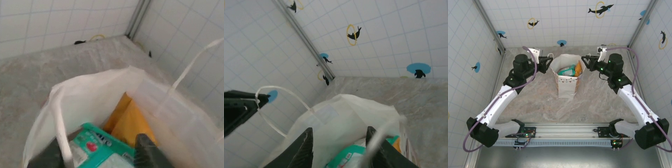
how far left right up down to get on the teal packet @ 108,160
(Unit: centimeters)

right by 1.0 cm, down by 16.0 cm

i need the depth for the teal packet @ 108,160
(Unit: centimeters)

about 28.5 cm

